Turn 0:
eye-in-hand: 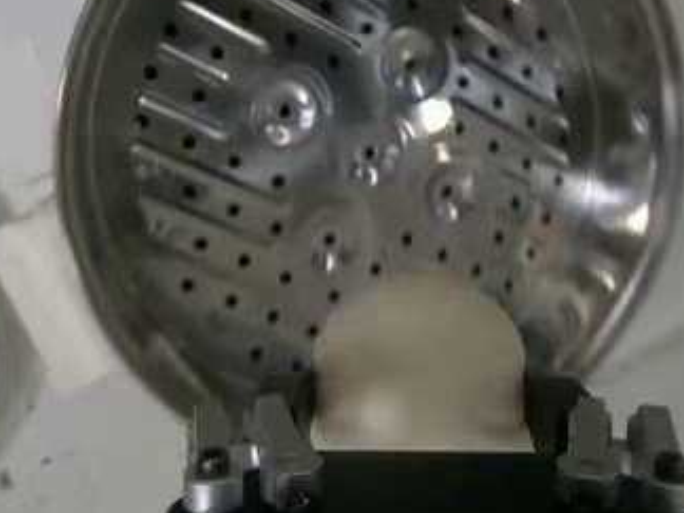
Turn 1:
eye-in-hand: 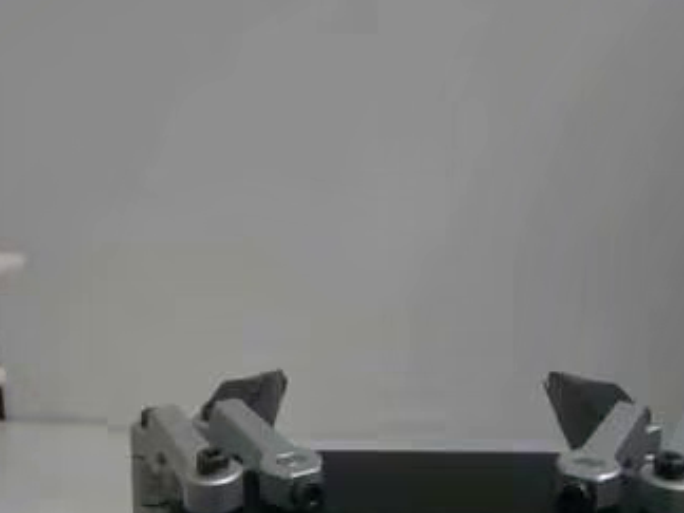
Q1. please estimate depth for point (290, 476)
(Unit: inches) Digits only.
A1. 5.6

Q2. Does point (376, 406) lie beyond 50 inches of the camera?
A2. nope

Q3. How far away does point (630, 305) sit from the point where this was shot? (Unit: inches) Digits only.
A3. 24.4

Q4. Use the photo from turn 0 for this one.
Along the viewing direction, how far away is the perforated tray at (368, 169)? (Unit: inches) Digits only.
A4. 14.6

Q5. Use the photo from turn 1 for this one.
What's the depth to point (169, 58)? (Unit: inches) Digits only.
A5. 25.1

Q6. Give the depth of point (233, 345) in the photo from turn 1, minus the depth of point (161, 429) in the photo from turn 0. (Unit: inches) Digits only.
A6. 4.9

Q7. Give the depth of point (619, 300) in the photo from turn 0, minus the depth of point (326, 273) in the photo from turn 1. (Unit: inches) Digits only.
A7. -11.7

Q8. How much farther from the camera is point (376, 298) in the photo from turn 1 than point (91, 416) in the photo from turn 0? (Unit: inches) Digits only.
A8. 4.7

